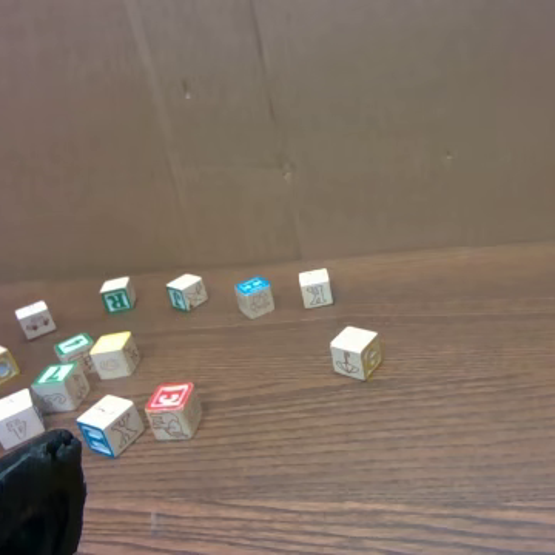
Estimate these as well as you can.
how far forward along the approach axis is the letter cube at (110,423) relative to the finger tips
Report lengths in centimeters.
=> 21.0 cm
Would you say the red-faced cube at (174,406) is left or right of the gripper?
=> left
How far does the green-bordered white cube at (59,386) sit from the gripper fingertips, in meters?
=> 0.405 m
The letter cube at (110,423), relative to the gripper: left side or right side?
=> left
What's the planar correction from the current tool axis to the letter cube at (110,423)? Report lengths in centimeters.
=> left by 17.1 cm, down by 17.6 cm
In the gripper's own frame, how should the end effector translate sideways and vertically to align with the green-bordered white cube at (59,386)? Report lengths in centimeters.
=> left by 24.1 cm, down by 18.6 cm
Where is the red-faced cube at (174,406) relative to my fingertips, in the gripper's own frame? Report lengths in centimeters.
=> left by 12.5 cm, down by 16.8 cm, forward by 22.0 cm
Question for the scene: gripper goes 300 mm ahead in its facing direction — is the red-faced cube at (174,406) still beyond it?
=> no
